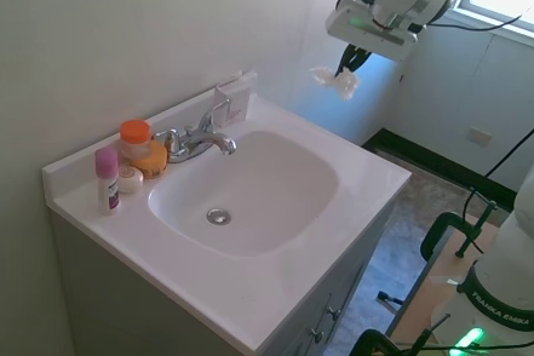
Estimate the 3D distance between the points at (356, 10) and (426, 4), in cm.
16.7
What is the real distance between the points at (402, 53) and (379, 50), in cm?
5.3
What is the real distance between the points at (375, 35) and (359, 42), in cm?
3.7
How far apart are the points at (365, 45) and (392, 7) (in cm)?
17.8
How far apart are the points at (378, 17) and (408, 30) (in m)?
0.077
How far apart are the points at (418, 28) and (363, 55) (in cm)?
12.2
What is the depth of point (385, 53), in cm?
103.4
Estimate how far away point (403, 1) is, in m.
0.822
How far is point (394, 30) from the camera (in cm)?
98.6
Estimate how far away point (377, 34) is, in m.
1.000
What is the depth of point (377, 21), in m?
0.952
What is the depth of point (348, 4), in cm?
95.3
